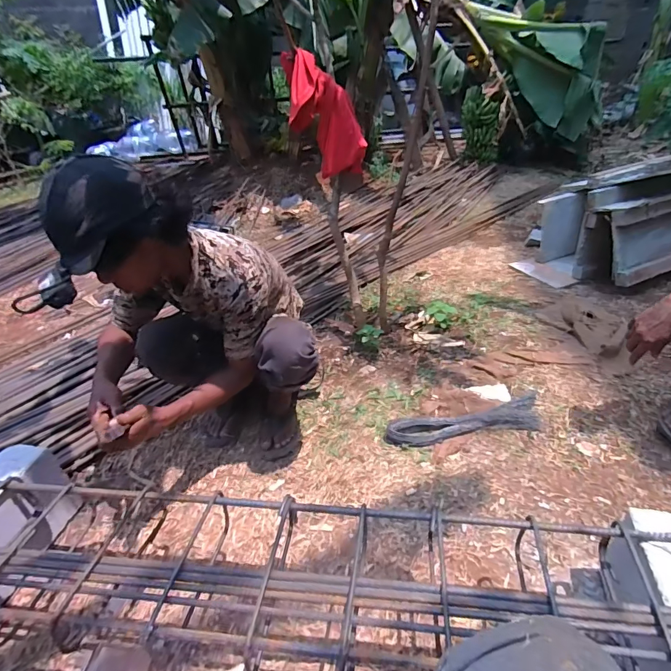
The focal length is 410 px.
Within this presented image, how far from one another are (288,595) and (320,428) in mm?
548

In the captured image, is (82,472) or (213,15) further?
(213,15)

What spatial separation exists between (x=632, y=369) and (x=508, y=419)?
1.479 feet

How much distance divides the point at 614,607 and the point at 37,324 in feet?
6.50

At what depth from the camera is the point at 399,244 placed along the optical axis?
2.18 metres

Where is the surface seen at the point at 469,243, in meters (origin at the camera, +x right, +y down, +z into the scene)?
(0.752, -0.514, 2.211)

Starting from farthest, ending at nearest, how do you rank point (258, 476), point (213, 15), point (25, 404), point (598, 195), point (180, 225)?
1. point (213, 15)
2. point (598, 195)
3. point (25, 404)
4. point (258, 476)
5. point (180, 225)

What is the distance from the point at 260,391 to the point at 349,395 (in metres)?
0.27

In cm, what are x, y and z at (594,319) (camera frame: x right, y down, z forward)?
(90.9, -5.5, 135.9)

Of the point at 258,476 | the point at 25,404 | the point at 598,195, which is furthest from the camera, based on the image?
the point at 598,195

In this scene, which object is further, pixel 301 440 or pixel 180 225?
pixel 301 440

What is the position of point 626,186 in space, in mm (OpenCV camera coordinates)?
(1078, -549, 1419)

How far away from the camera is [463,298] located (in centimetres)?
164.0

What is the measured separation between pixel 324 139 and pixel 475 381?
876 millimetres

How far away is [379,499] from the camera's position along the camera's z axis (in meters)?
0.96

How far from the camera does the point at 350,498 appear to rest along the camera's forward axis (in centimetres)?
96.8

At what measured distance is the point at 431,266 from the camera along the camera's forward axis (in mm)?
2002

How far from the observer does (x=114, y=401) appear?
0.90 m

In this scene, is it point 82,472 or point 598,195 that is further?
point 598,195

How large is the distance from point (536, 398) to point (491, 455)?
0.840 ft

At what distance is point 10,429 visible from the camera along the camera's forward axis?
46.81 inches

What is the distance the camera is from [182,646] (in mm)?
763

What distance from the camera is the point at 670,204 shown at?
145.5cm
